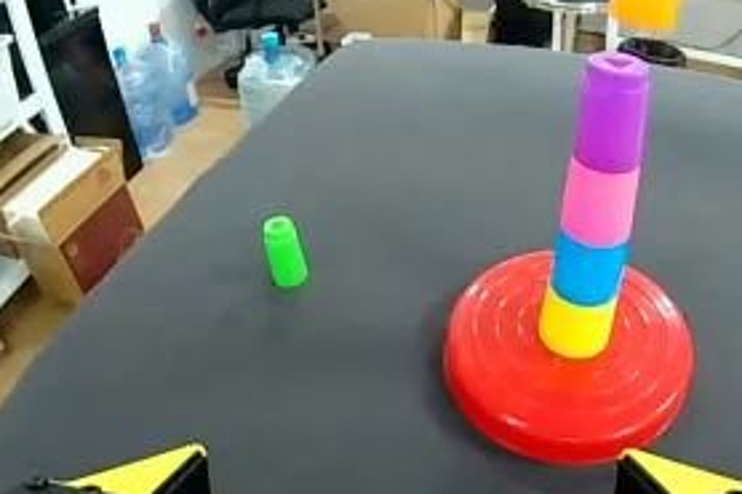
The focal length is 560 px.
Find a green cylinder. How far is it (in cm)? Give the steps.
Position in the image: (284, 252)
Opposite edges: (275, 216), (293, 286)
Size in pixels = √((293 - 275)² + (286 - 216)²) = 72 px
True size ≈ 6.2 cm
Depth = focal length × true size / size in pixels = 560 × 6.2 / 72 = 48.2 cm
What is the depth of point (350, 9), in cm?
227.2
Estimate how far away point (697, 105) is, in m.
0.754
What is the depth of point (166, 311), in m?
0.453
